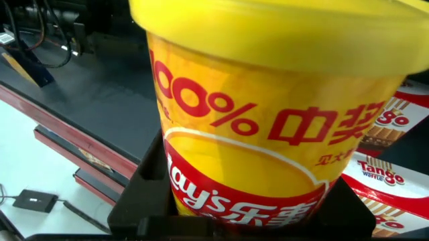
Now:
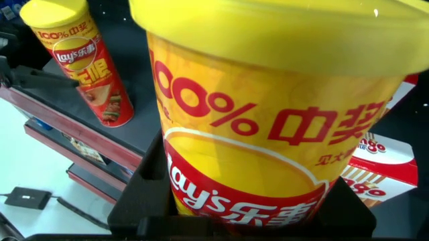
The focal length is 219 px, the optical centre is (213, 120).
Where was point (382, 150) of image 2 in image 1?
[400, 182]
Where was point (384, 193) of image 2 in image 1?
[402, 226]
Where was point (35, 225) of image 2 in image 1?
[41, 227]
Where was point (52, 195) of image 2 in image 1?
[59, 199]
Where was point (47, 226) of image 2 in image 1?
[53, 229]
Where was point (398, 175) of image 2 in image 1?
[417, 210]
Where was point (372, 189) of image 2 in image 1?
[389, 222]
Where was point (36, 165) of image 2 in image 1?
[44, 168]
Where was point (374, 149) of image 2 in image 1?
[392, 181]
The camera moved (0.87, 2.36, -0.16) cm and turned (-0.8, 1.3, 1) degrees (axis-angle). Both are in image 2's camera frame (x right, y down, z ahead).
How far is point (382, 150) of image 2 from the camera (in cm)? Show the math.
Same point in image 1: (400, 182)
Lens distortion: small
Without the rotation = (400, 182) rotated by (0.8, -1.3, -1) degrees = (392, 174)
Disparity in y = 174 − 150 = 24 px
Pixels from centre = 174 − 120 = 54 px
Depth = (focal length × move down − pixels from centre × move ahead) ÷ disparity = (219 × 2.36 − 54 × (-0.16)) ÷ 24 = (516.84 − (-8.64)) ÷ 24 = 525.48 ÷ 24 = 21.9 cm
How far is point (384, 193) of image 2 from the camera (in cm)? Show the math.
Same point in image 1: (402, 226)
Lens distortion: small
Without the rotation = (402, 226) rotated by (0.8, -1.3, -1) degrees = (394, 217)
Disparity in y = 217 − 193 = 24 px
Pixels from centre = 217 − 120 = 97 px
Depth = (focal length × move down − pixels from centre × move ahead) ÷ disparity = (219 × 2.36 − 97 × (-0.16)) ÷ 24 = (516.84 − (-15.52)) ÷ 24 = 532.36 ÷ 24 = 22.2 cm
